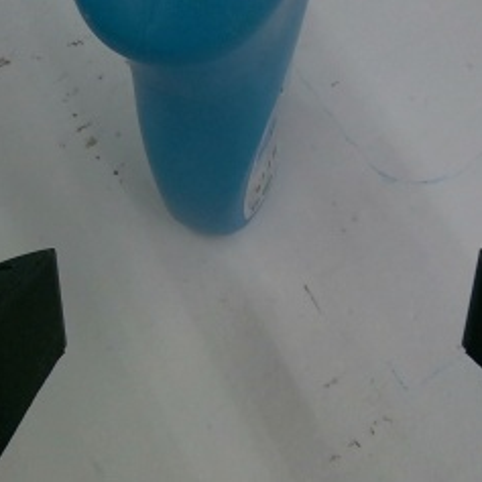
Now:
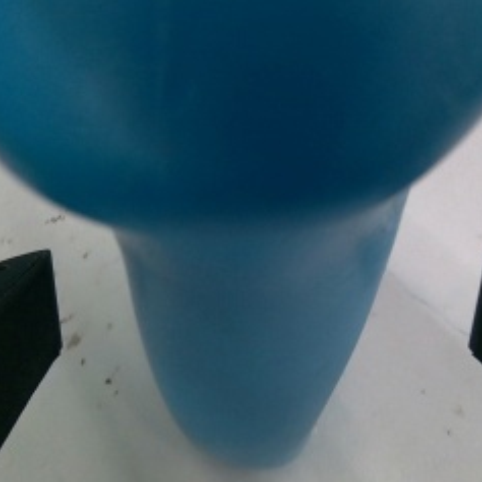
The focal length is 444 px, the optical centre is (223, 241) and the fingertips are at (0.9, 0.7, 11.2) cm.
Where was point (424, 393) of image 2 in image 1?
[333, 204]
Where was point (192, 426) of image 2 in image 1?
[178, 211]
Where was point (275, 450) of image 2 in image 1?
[226, 224]
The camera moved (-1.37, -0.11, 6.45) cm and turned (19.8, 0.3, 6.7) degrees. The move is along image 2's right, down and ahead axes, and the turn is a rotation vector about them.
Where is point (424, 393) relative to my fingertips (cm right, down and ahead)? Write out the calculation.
Match in image 1: (333, 204)
Lens distortion: small
With the camera's turn undone = (333, 204) rotated by (-19.8, -0.3, -6.7) degrees = (337, 347)
Shift in x = 337 - 424 = -87 px
Pixels from centre = 337 - 223 = 114 px
Depth = (focal length · move right - pixels from centre · move ahead) / shift = (444 · (-1.37) - 114 · 6.45) / (-87) = (-608.28 - 735.3) / (-87) = -1343.58 / (-87) = 15.4 cm
Right of the camera = (x - centre x) · depth / focal length = (424 - 223) · 15.4 / 444 = 7.0 cm
Down from the camera = (y - centre y) · depth / focal length = (393 - 241) · 15.4 / 444 = 5.3 cm
From the fingertips = (right, down, depth) - fingertips = (7.0, 5.3, 15.4) - (0.9, 0.7, 11.2) = (6.1, 4.6, 4.2) cm
Between the fingers? no
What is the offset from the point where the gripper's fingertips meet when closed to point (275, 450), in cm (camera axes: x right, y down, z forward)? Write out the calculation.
Match in image 1: (226, 224)
Lens distortion: small
With the camera's turn undone = (226, 224) rotated by (-19.8, -0.3, -6.7) degrees = (231, 381)
Shift in y = 381 - 450 = -69 px
Pixels from centre = 381 - 241 = 140 px
Depth = (focal length · move down - pixels from centre · move ahead) / shift = (444 · (-0.11) - 140 · 6.45) / (-69) = (-48.84 - 903) / (-69) = -951.84 / (-69) = 13.8 cm
Right of the camera = (x - centre x) · depth / focal length = (275 - 223) · 13.8 / 444 = 1.6 cm
Down from the camera = (y - centre y) · depth / focal length = (450 - 241) · 13.8 / 444 = 6.5 cm
From the fingertips = (right, down, depth) - fingertips = (1.6, 6.5, 13.8) - (0.9, 0.7, 11.2) = (0.7, 5.8, 2.6) cm
Between the fingers? no
